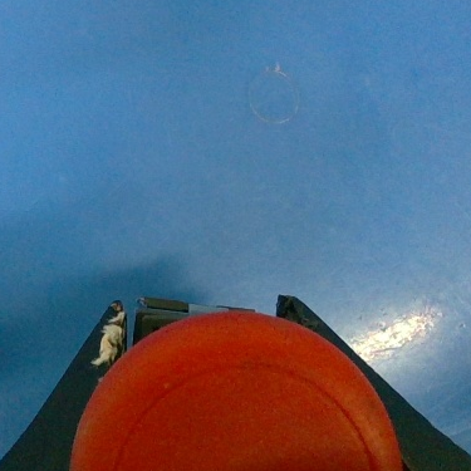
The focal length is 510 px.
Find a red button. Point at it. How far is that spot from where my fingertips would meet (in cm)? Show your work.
Where the fingertips would meet: at (207, 322), depth ≈ 10.0 cm
Red button: at (230, 402), depth ≈ 6.1 cm
Ahead = object depth - fingertip depth = 6.1 - 10.0 = -3.9 cm
Right of the fingertips ≈ -0.1 cm
Down from the fingertips ≈ 0.1 cm
Straight-line distance = sqrt(ahead^2 + right^2 + down^2) = sqrt((-3.9)^2 + (-0.1)^2 + 0.1^2) = 3.9 cm
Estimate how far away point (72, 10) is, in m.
0.136
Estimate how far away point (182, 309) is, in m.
0.099
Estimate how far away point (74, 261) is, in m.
0.122
